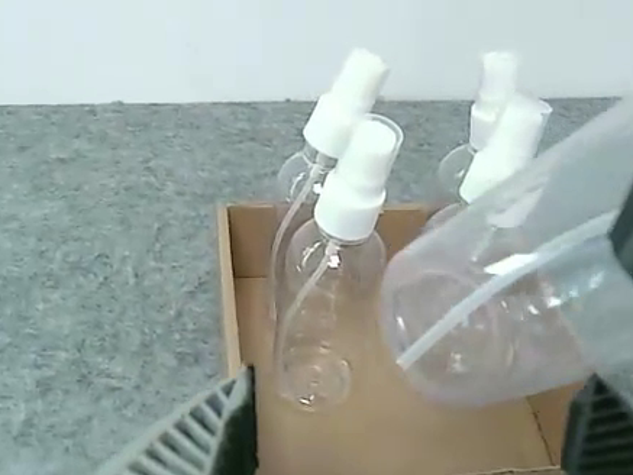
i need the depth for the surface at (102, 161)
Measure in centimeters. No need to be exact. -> Close to 42 centimeters.
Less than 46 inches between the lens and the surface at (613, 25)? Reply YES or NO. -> YES.
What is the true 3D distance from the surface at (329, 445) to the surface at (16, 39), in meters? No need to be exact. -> Around 0.34 meters, point to point.
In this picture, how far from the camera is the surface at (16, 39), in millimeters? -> 450 millimeters.
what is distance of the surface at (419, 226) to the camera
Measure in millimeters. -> Approximately 361 millimeters.
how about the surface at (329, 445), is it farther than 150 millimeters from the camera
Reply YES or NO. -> YES.
